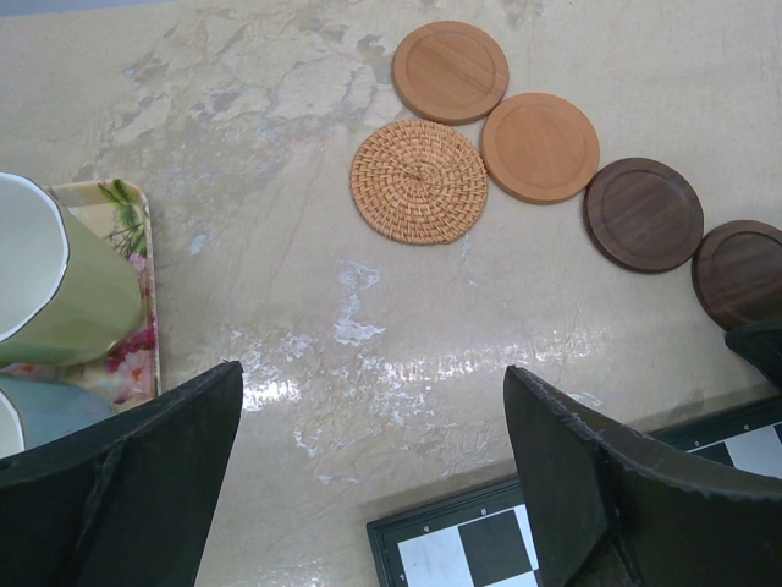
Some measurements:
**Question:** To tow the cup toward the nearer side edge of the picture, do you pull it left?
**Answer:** yes

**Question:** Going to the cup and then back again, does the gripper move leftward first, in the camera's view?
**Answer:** yes

